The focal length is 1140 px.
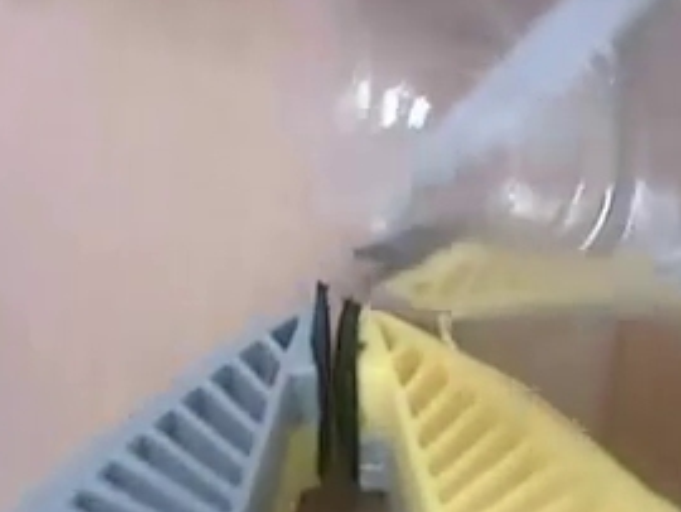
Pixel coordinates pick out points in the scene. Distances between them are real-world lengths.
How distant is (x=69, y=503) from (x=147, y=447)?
1.0 centimetres

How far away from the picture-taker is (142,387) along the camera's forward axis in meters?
0.158

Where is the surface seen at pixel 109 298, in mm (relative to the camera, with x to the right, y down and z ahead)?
(-31, 6, 161)

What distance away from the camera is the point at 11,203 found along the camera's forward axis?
0.536ft

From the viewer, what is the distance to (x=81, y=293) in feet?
0.528

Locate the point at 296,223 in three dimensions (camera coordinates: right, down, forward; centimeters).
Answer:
(-0.6, -0.5, 15.8)

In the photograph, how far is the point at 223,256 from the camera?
16.0cm

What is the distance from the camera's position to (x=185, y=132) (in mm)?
164

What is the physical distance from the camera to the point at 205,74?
0.165m

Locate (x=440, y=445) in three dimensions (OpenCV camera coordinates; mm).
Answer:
(10, 18, 111)

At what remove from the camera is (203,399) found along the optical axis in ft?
0.387

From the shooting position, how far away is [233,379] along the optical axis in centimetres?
12.2

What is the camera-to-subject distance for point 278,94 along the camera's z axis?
16.2 centimetres
